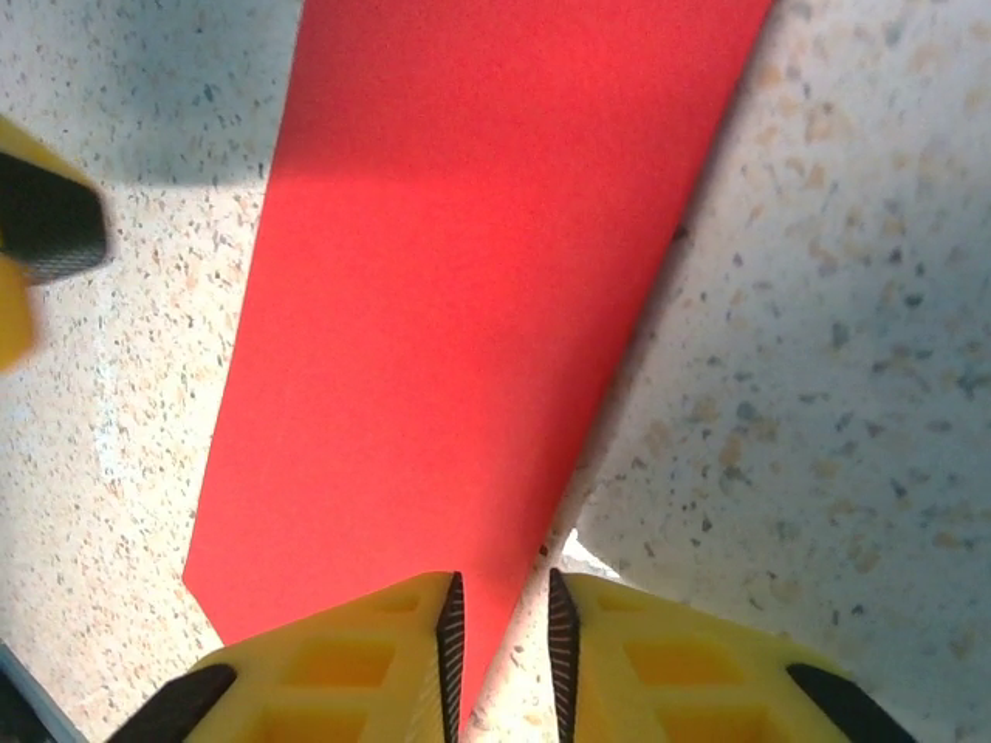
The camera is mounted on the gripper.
In the wrist view, the vertical jog that puts the tool tip in line with the red sheet at [486, 166] is 5.8 cm up.
The approach-axis offset between the TCP and the red sheet at [486, 166] is 4.4 cm.
To line the gripper up with the red sheet at [486, 166], it needs to move 0.4 cm left.
